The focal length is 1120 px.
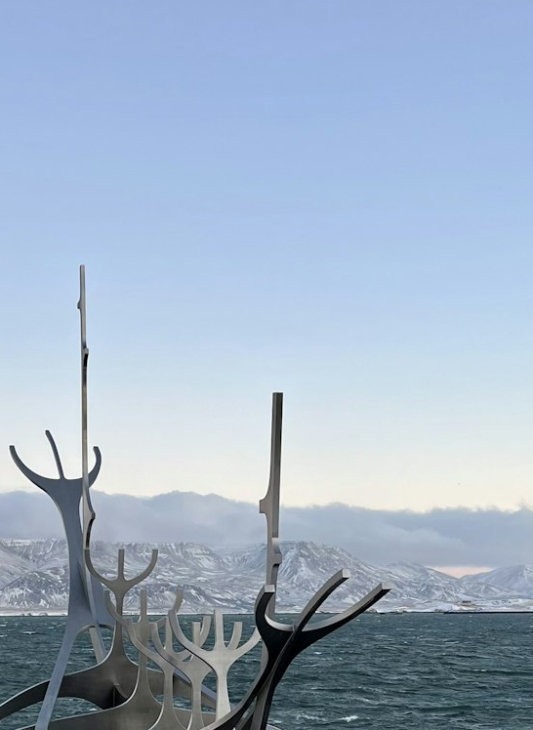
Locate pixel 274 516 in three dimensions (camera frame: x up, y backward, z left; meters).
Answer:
(-1.41, -10.24, -0.07)

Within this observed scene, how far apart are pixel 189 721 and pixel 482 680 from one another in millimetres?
37570

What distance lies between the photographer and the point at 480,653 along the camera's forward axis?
73458mm

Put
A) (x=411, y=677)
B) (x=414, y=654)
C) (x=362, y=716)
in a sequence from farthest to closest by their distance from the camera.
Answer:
(x=414, y=654), (x=411, y=677), (x=362, y=716)

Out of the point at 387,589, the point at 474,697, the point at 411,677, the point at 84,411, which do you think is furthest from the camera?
the point at 411,677

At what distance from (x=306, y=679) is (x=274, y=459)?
36.7 m

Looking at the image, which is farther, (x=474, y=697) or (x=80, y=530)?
(x=474, y=697)

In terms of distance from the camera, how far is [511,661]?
6285 centimetres

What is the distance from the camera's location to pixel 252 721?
1071cm

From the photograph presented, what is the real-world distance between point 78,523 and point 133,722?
8.48ft

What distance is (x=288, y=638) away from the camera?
397 inches

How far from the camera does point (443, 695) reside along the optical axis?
125 ft

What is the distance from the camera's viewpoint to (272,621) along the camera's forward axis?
33.2 ft

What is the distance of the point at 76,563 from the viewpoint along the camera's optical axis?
46.1 ft

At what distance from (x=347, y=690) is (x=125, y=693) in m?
27.1

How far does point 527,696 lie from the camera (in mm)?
38642

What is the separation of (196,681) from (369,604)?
2860 millimetres

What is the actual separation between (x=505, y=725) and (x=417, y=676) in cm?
1901

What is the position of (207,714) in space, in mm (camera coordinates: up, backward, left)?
(-4078, -12823, 685)

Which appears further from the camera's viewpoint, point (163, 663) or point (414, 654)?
point (414, 654)

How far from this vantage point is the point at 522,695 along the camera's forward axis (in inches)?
1537

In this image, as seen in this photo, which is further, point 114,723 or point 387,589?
point 114,723

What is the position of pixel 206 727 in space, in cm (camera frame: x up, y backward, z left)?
(-368, -1116, 61)
